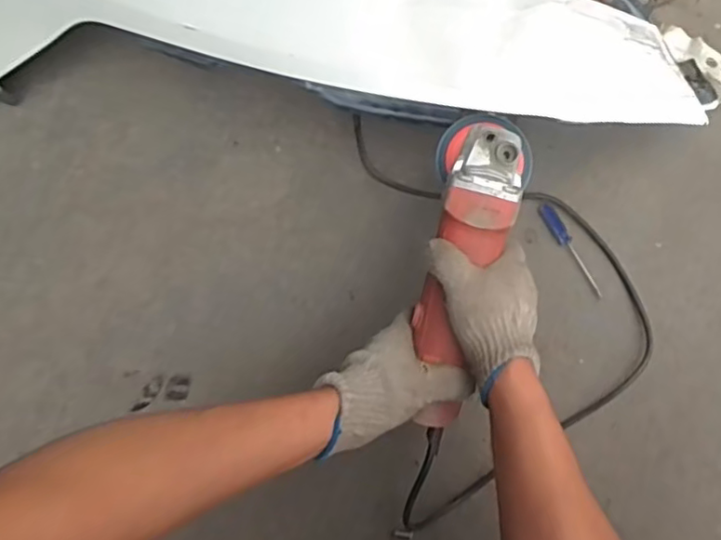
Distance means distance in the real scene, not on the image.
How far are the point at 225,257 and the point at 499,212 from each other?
36.7 cm

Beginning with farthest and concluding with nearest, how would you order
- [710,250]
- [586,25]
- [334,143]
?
[334,143] > [710,250] > [586,25]

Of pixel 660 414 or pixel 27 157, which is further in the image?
pixel 27 157

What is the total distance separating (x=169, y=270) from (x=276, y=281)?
0.406 feet

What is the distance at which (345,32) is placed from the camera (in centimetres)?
62.2

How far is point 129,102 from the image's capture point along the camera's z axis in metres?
0.829

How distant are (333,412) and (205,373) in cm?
28.6

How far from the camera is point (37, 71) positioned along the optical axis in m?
0.848

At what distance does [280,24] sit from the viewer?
2.086 ft

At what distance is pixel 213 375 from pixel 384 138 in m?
0.321

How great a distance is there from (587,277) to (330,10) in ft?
1.287

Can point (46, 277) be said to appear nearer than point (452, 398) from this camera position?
No

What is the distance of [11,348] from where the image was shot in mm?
790

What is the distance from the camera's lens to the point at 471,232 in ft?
1.703

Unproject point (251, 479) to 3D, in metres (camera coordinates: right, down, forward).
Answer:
(-0.065, 0.134, 0.446)

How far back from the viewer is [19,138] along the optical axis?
0.854 m

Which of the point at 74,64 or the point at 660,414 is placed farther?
the point at 74,64

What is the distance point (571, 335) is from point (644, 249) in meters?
0.130

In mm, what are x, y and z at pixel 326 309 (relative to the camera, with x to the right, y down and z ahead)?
(-31, 41, 723)

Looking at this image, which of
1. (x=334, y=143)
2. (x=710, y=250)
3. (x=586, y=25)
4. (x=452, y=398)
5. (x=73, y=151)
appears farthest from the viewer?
(x=73, y=151)

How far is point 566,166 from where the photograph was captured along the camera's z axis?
2.304ft

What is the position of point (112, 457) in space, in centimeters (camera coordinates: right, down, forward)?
(-12.9, 10.0, 38.8)

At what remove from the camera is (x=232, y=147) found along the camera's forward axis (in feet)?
2.578
